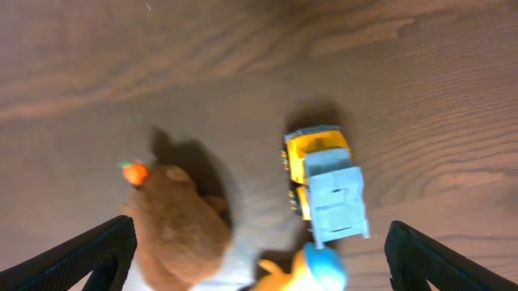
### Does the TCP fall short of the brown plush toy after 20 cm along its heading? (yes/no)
No

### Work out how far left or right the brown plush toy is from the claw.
Left 6.4 cm

